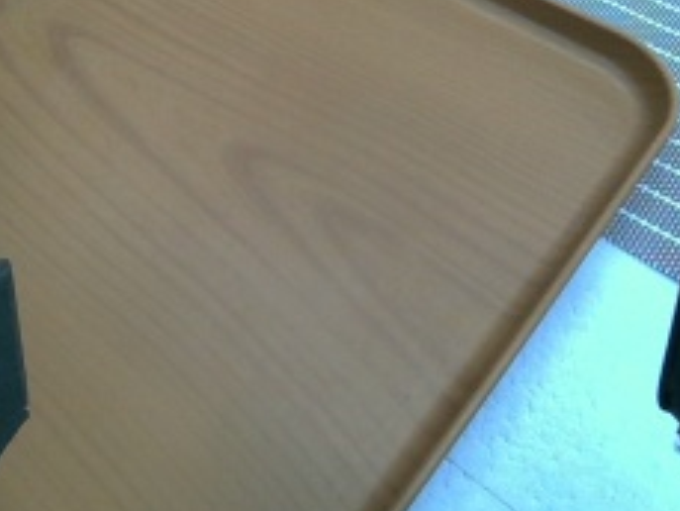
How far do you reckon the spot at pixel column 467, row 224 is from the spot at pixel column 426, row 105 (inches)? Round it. 2 inches.
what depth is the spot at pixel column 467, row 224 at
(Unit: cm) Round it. 21 centimetres.
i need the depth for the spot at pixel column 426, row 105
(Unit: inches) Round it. 9 inches.
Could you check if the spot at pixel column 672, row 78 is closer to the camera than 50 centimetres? Yes.
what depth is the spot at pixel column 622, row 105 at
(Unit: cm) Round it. 24 centimetres.
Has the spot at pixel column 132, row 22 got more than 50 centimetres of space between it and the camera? No.
